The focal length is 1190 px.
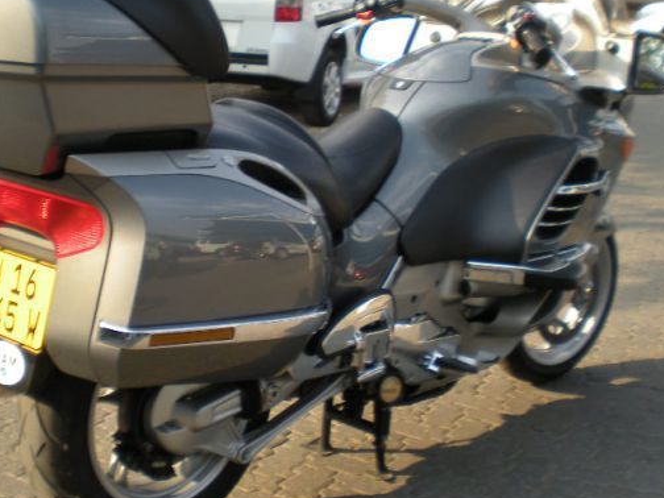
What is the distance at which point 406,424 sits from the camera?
14.3 feet

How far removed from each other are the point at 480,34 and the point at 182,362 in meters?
1.77

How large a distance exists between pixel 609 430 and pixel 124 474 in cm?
195

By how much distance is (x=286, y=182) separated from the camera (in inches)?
124

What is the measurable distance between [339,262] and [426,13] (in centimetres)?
109

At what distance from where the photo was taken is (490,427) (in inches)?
173

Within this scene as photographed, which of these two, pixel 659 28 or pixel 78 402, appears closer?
pixel 78 402

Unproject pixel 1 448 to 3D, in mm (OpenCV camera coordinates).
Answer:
(-1117, 676, 4007)

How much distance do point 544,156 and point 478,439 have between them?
104 centimetres

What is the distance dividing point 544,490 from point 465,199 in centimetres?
97

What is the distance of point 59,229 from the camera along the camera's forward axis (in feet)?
9.26

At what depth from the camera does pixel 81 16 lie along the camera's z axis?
2615mm

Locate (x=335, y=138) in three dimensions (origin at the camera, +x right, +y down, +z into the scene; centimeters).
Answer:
(1, -34, 362)

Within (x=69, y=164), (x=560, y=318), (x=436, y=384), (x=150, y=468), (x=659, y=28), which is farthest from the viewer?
(x=659, y=28)

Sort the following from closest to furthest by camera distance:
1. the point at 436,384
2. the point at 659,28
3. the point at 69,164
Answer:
the point at 69,164
the point at 436,384
the point at 659,28

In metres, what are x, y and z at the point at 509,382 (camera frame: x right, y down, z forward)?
(0.71, 0.54, 4.86)

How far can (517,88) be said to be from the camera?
3999 millimetres

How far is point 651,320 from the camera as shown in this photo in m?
5.82

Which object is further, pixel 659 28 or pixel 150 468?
pixel 659 28

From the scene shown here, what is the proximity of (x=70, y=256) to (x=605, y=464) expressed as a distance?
2.17 metres

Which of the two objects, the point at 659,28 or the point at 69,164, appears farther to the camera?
the point at 659,28

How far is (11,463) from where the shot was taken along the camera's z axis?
390 cm

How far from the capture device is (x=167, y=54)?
277 centimetres
